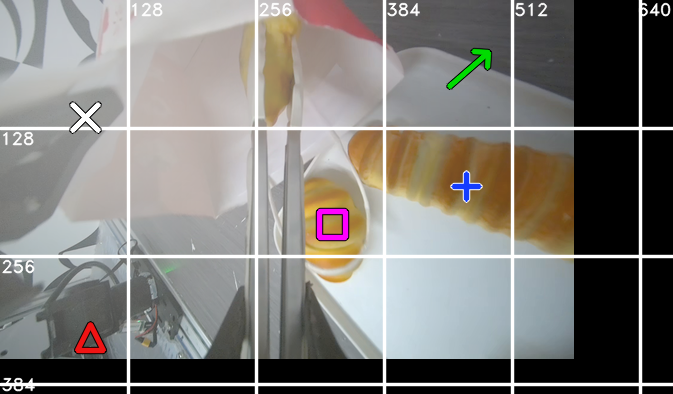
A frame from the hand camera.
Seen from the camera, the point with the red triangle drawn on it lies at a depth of 29.4 centimeters.
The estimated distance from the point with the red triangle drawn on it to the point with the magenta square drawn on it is 38.8 centimeters.
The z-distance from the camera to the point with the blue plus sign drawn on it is 13.1 centimeters.
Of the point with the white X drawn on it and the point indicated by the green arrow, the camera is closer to the point with the white X drawn on it.
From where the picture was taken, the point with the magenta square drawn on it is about 16.3 centimeters away.
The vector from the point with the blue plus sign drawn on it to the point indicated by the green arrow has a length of 9.6 centimeters.
